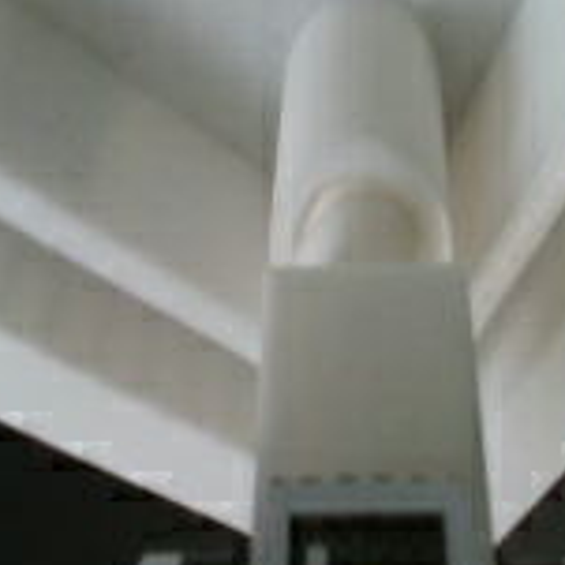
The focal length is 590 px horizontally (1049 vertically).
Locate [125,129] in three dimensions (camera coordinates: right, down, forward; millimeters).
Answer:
(-32, -18, 125)

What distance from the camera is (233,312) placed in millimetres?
127

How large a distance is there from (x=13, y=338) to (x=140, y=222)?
0.097ft

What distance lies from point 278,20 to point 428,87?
0.100 feet

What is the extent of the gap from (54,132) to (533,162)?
0.091m

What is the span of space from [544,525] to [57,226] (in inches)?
6.32

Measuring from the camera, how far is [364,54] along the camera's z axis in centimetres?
10.8

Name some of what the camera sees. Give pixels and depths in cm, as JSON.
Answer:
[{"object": "leg", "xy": [361, 95], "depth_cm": 10.5}]

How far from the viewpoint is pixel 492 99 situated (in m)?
0.115

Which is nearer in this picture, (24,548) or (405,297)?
(405,297)

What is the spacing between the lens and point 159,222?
125 mm

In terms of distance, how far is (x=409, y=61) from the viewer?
0.362 ft

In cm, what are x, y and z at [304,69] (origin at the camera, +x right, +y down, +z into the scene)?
(0.4, -2.3, 11.4)

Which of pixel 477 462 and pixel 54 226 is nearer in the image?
pixel 477 462

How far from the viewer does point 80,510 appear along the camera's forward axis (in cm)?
21.6

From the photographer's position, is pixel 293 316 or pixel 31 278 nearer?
pixel 293 316

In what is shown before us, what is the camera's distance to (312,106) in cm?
10.9

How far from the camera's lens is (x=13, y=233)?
12.4 centimetres
